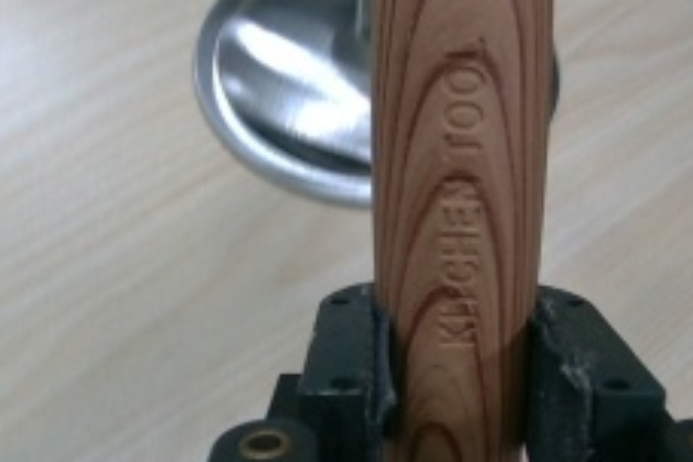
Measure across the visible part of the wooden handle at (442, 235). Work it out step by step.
Real size ≈ 2.3 cm
Endpoints: (375, 235), (539, 235)
Size in pixels = 539 − 375 = 164 px
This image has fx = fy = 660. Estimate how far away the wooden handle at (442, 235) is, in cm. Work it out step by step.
Depth = focal length × real size ÷ size in pixels = 660 × 2.3 ÷ 164 = 9.3 cm
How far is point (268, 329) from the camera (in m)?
0.217
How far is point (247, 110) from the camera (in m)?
0.250
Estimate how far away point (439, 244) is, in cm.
9.0
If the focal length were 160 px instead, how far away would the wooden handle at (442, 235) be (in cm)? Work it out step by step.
Depth = focal length × real size ÷ size in pixels = 160 × 2.3 ÷ 164 = 2.2 cm
